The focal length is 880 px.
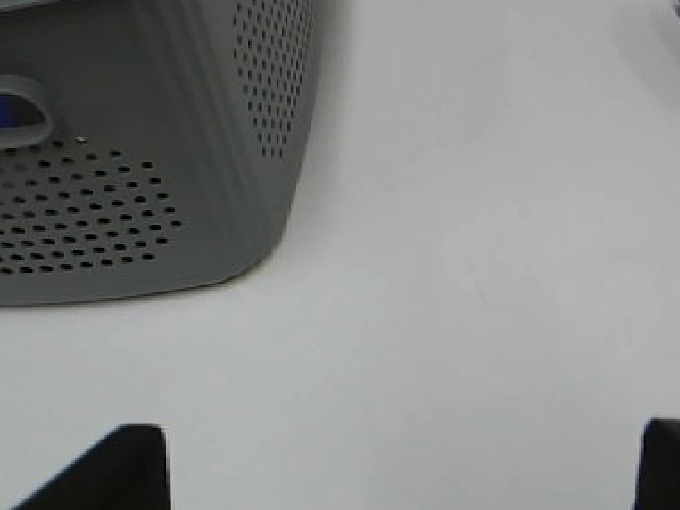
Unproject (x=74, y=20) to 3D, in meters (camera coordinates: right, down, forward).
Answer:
(-0.098, -0.087, 0.336)

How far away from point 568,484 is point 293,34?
288 millimetres

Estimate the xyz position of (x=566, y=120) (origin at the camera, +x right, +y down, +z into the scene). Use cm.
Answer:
(13.5, -8.0, 51.8)

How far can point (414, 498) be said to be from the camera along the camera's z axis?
0.384 m

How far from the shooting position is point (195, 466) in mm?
414

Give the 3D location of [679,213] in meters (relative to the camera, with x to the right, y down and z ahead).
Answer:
(0.180, -0.022, 0.459)

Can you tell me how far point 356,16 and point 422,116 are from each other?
0.390 ft

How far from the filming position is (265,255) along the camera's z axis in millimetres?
488

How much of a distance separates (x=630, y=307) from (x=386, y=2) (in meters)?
0.305

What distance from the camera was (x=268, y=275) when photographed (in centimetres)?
48.0

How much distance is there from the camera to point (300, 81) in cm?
51.9

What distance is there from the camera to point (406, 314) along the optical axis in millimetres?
447

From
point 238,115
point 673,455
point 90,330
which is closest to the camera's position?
point 673,455

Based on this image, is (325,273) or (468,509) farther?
(325,273)

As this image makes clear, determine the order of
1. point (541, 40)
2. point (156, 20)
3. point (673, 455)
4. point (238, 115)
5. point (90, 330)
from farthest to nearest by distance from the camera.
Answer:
point (541, 40), point (90, 330), point (238, 115), point (156, 20), point (673, 455)

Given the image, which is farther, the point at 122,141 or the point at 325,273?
the point at 325,273

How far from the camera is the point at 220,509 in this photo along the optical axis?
1.305 feet

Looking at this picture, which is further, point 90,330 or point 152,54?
point 90,330

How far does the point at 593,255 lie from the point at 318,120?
0.198 m

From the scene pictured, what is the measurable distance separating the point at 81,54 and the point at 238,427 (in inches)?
7.19

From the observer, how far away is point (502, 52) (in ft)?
1.865

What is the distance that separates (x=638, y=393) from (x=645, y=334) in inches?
1.30

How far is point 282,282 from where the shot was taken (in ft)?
1.557
